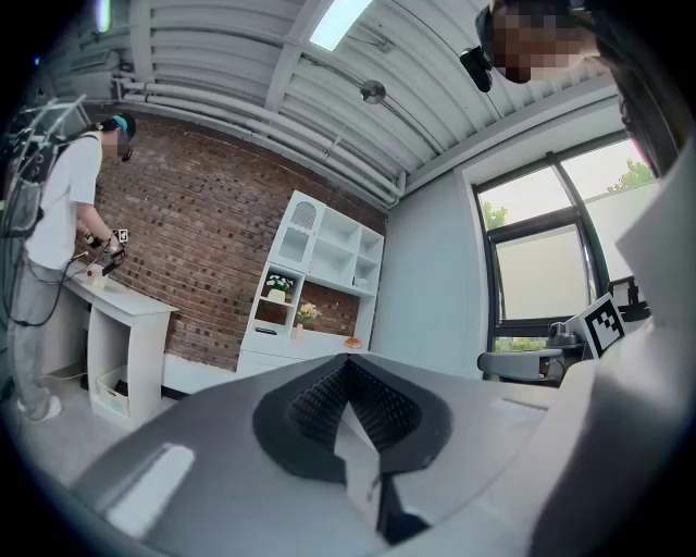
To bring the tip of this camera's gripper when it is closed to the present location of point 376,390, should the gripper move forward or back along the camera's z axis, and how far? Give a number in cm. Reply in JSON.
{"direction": "back", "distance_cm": 3.5}

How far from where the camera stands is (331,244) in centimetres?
140.3

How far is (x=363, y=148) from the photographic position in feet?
5.625

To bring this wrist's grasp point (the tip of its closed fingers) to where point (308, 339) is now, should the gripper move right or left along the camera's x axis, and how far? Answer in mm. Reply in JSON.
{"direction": "left", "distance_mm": 342}

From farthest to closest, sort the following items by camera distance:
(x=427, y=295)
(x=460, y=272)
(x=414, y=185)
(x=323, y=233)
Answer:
(x=414, y=185), (x=323, y=233), (x=427, y=295), (x=460, y=272)

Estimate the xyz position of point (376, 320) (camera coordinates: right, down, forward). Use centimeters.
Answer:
(33.7, 54.2, 192.1)

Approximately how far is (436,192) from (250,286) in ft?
7.357

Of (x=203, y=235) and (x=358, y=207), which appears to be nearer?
(x=203, y=235)

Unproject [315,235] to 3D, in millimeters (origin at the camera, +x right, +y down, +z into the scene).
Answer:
(-269, -328, 1303)

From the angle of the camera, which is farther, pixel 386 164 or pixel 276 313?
pixel 386 164

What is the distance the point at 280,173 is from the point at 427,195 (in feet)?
5.816

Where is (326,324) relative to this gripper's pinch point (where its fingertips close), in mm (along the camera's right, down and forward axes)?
(-227, 438, 1476)

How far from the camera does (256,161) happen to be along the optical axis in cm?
139.6

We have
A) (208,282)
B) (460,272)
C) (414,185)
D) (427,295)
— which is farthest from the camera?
(414,185)

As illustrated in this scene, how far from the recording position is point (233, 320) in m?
1.146

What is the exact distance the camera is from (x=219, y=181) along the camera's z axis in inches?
46.38

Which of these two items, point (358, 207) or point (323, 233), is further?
point (358, 207)

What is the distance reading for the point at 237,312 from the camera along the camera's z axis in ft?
3.854

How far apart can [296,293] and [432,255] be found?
1.346 metres

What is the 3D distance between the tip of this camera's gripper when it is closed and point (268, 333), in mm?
1177

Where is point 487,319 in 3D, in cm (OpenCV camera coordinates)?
(113.4, 35.8, 108.1)

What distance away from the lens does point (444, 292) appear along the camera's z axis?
1.345 metres

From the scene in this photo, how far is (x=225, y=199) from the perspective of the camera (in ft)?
3.969

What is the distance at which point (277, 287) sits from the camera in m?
1.143

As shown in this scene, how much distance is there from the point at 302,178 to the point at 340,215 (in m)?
0.725

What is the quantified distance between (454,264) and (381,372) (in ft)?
5.146

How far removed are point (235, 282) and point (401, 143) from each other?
7.610 ft
